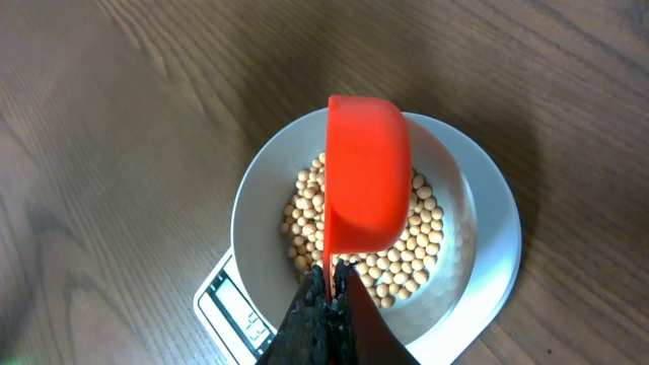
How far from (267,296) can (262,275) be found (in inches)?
0.49

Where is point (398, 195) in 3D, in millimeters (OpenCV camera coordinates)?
(23, 4, 99)

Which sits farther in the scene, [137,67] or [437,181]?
[137,67]

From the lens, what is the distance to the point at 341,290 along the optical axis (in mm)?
84

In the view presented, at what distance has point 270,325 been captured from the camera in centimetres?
15.6

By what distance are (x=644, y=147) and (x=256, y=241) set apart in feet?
0.763

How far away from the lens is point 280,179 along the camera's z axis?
197mm

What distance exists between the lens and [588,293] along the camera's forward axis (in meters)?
0.185

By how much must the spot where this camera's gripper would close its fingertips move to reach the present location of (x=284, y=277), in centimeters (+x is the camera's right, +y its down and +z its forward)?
(-2.1, 2.1, 9.5)

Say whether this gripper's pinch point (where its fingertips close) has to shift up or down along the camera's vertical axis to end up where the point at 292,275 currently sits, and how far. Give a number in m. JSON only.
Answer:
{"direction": "down", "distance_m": 0.021}

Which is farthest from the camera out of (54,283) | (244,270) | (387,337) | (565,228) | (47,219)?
(47,219)

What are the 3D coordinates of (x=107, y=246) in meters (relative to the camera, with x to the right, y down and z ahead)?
(-0.208, 0.064, 0.318)

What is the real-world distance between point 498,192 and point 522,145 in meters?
0.058

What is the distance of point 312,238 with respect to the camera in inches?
7.82

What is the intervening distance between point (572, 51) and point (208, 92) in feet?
0.960

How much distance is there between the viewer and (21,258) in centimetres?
35.8

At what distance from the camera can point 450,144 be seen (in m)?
0.191

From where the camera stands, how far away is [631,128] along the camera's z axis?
0.641 ft

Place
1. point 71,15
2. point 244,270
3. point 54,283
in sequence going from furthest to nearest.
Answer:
point 71,15 > point 54,283 > point 244,270

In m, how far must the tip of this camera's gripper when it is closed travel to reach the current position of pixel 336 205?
0.028

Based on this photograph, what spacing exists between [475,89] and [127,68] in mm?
358

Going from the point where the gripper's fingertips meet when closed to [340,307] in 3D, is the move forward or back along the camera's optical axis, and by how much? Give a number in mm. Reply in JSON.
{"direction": "back", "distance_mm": 19}

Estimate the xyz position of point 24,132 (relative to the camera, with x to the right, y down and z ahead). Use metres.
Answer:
(-0.369, -0.060, 0.406)

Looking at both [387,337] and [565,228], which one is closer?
[387,337]

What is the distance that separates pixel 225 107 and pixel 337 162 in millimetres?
236

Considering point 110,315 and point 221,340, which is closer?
point 221,340

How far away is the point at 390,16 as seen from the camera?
0.876 ft
